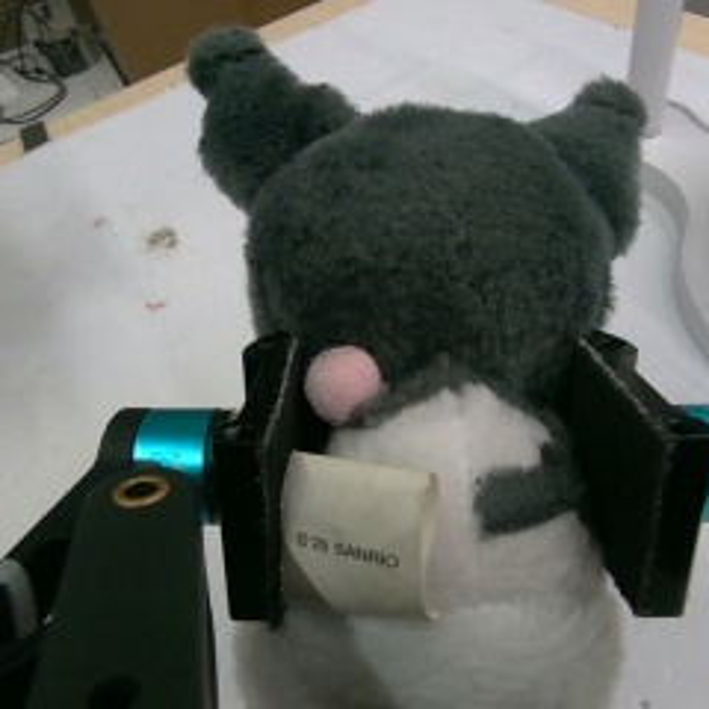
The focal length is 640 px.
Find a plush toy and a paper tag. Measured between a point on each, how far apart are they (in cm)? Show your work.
Plush toy: pixel (441, 220), depth ≈ 7.8 cm
Paper tag: pixel (358, 506), depth ≈ 7.2 cm
Gap in the image plane ≈ 3.5 cm
Depth gap = 7.8 - 7.2 = 0.6 cm
Straight-line distance = sqrt(gap in the image plane^2 + depth gap^2) = sqrt(3.5^2 + 0.6^2) = 3.6 cm
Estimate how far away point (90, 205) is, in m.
0.403
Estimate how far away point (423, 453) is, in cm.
7.7
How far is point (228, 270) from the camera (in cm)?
33.5
